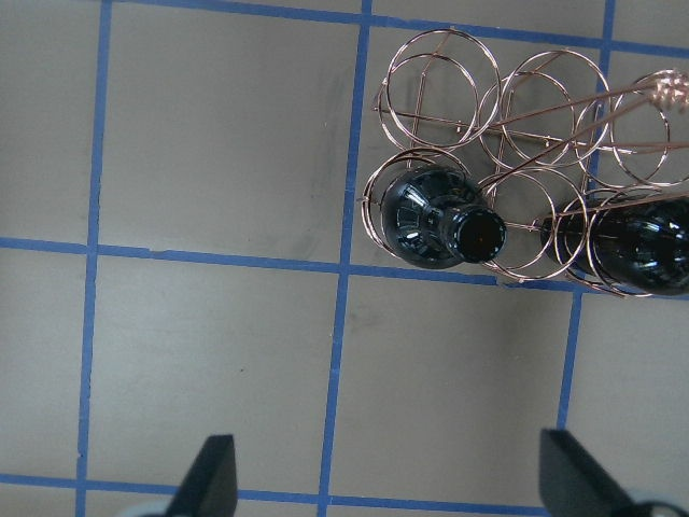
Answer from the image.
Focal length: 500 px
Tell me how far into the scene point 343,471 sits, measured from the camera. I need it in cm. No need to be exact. 51 centimetres.
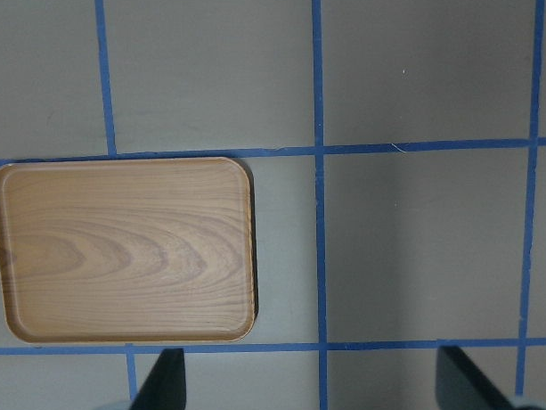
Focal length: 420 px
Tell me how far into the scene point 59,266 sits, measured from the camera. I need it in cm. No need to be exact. 51 centimetres.
